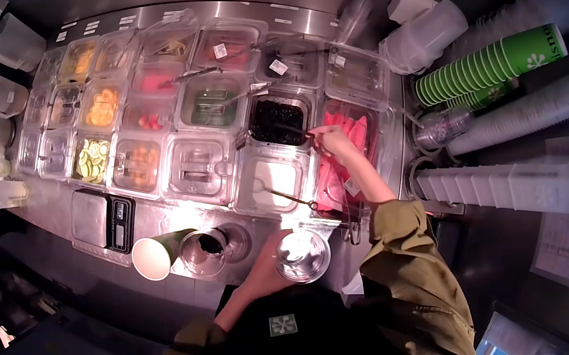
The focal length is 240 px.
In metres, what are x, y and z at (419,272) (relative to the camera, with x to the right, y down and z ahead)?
(0.203, 0.137, 0.293)

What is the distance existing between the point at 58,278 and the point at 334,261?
1.99 meters

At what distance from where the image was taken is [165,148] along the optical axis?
1.694ft

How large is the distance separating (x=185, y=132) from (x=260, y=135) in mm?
188

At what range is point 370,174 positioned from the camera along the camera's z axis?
415mm

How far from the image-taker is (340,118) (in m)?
0.58

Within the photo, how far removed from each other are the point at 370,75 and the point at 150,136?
59.7cm

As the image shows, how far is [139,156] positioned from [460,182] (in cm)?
82.9

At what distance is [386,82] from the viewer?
562 millimetres

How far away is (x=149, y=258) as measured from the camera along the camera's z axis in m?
0.39

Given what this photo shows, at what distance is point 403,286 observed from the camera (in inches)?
11.20

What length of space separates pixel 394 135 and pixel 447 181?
19.4 centimetres

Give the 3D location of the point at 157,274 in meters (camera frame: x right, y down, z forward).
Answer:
(-0.242, 0.192, 0.391)

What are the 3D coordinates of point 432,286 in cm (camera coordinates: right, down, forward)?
(21.3, 15.0, 26.5)

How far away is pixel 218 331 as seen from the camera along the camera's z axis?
349 millimetres

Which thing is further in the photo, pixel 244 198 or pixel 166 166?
pixel 244 198

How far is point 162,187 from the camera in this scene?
20.36 inches

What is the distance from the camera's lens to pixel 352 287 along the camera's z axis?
1.912 feet

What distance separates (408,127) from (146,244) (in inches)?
27.72

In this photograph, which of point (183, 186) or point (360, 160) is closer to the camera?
point (360, 160)

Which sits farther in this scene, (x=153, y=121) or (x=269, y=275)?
(x=153, y=121)
